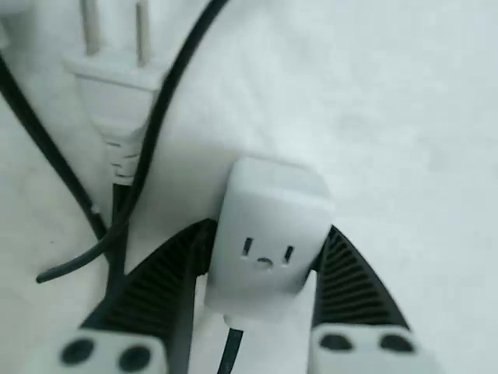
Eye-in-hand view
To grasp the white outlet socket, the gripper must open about 3 centimetres.
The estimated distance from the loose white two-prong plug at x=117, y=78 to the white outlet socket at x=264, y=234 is 7 centimetres.
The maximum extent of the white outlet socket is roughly 6 centimetres.
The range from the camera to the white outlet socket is 11 centimetres.
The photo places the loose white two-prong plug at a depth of 11 centimetres.
